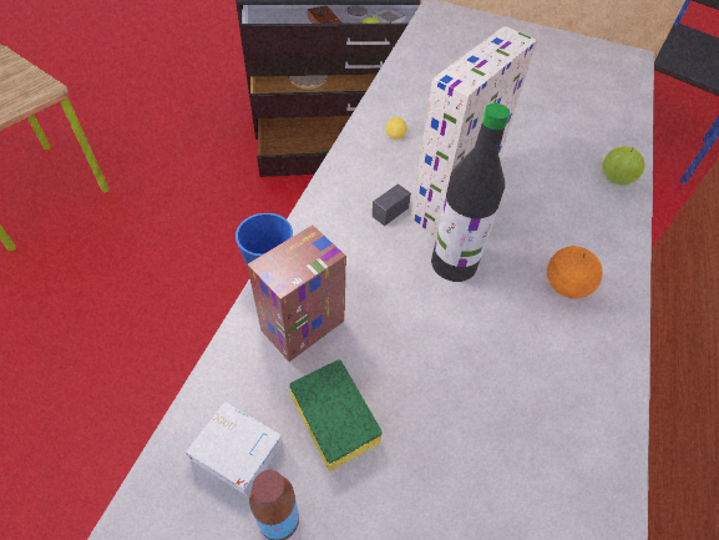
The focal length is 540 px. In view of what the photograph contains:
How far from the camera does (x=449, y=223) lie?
29.89 inches

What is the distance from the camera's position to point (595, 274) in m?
0.782

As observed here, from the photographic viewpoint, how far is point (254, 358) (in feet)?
2.488

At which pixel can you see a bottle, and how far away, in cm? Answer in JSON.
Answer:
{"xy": [274, 505], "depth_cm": 53.6}

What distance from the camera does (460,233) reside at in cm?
75.7

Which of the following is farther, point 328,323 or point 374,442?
point 328,323

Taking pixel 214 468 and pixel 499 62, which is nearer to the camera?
pixel 214 468

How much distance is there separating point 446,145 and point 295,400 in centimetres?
40.1

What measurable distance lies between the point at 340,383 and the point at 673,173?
89.88 inches

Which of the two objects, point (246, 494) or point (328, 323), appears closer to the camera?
point (246, 494)

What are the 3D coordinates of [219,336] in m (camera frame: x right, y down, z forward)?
(-0.196, 0.093, 0.778)

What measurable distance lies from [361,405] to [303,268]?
0.617ft

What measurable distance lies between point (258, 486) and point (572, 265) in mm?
531

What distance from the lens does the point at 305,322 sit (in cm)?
71.3

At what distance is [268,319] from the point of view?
2.360 feet

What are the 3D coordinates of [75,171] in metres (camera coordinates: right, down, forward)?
(-1.140, -0.398, 2.221)

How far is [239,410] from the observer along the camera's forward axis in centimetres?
68.4

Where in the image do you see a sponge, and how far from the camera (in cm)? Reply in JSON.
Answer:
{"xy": [335, 414], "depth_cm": 67.7}

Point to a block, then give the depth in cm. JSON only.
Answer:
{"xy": [390, 205], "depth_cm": 88.5}

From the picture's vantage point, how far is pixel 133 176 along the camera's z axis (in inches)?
87.30
